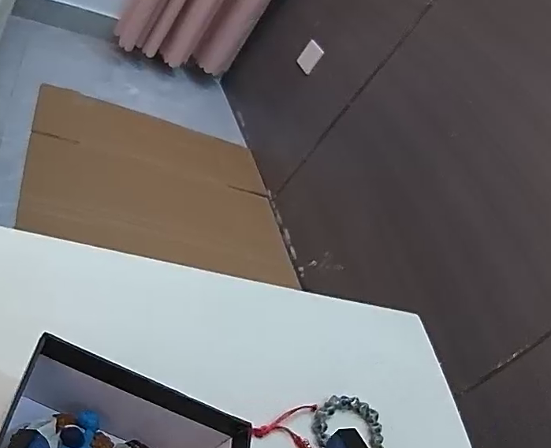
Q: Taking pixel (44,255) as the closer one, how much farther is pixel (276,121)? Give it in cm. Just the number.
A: 118.5
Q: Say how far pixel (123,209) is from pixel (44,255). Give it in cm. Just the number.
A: 77.1
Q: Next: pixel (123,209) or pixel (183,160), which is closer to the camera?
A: pixel (123,209)
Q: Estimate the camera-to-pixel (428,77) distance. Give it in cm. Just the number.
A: 102.1
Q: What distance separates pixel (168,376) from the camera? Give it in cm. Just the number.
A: 26.9
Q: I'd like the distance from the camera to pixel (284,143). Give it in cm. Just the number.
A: 139.8
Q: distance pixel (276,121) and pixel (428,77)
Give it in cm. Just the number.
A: 55.4
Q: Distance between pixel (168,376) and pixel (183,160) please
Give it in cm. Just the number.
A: 107.1
